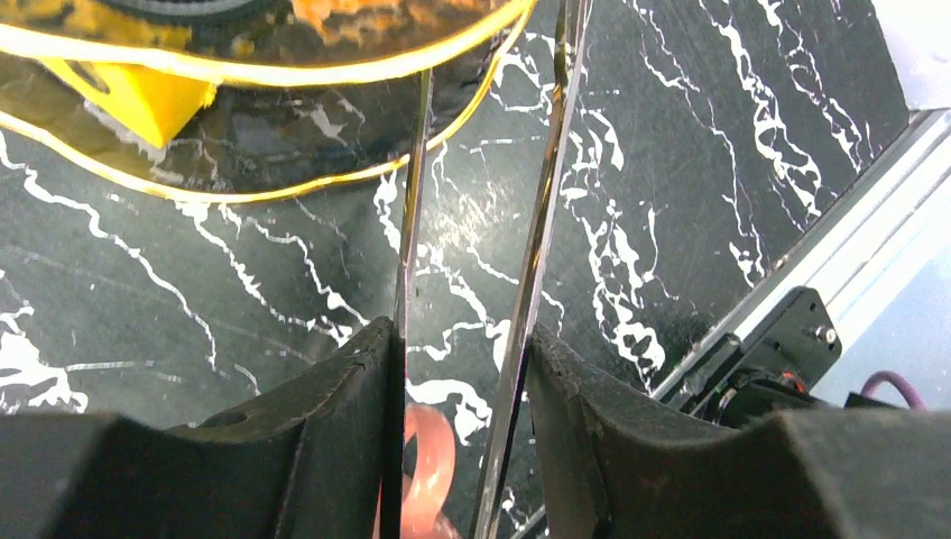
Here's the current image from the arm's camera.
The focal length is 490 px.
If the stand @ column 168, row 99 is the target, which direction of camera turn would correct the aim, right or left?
Left

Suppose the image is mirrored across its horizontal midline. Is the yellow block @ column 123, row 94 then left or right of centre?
Left

